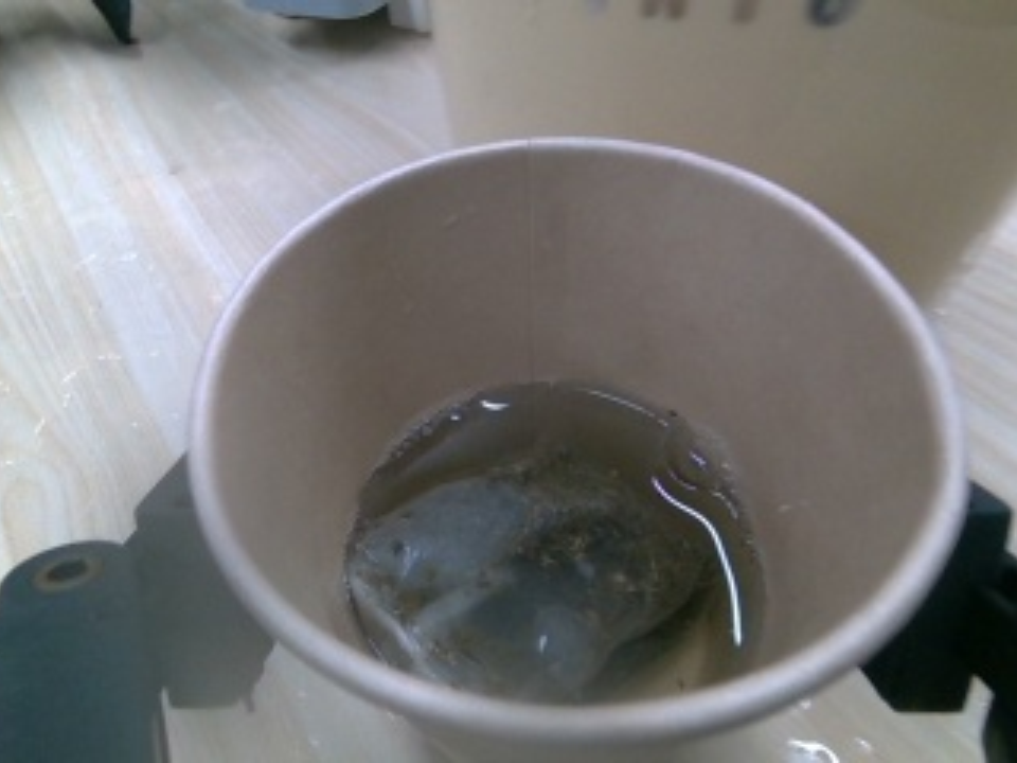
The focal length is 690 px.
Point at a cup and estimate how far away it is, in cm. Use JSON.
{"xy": [570, 259], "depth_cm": 10.2}
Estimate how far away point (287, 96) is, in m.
0.288
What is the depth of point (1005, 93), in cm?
10.4
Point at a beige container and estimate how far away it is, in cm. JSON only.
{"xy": [897, 106], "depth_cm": 10.5}
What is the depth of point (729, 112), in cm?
11.0
